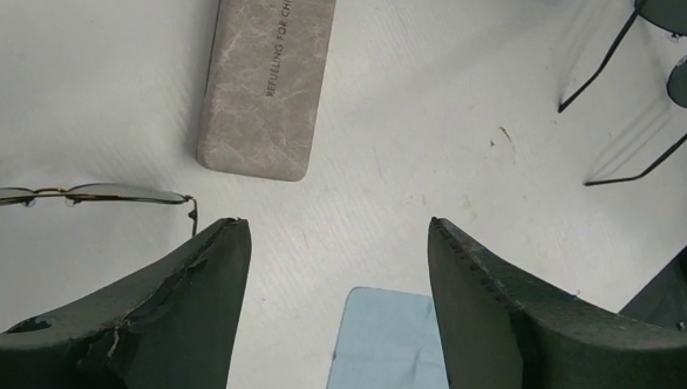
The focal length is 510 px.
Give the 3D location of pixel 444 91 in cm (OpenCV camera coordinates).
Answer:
(7.2, -7.7, 38.7)

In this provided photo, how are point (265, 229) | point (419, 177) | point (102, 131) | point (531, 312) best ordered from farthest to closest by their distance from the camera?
point (419, 177) → point (265, 229) → point (102, 131) → point (531, 312)

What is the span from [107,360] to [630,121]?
1.604 ft

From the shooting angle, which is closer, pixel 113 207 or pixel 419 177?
pixel 113 207

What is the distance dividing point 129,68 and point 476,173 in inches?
10.27

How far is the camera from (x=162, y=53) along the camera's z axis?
0.300 m

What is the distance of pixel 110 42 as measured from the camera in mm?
287

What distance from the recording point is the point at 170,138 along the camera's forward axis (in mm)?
308

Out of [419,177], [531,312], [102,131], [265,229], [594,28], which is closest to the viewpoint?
[531,312]

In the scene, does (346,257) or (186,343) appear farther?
(346,257)

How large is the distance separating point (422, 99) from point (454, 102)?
0.028 metres

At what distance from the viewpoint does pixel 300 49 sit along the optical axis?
30.3 cm

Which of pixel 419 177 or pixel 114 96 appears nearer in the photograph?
pixel 114 96

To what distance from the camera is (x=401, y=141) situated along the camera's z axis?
37.7 centimetres

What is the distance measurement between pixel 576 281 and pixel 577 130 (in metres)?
0.129

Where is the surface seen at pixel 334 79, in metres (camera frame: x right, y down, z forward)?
(-0.011, -0.079, 0.352)

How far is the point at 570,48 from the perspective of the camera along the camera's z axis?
425mm

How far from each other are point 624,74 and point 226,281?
443 mm

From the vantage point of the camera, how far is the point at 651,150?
18.30 inches

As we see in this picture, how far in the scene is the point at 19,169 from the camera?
276 mm

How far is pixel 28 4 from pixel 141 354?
27.5cm

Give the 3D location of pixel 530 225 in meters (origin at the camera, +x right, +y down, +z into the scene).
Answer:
(0.148, 0.027, 0.422)

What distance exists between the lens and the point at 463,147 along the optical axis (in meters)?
0.396
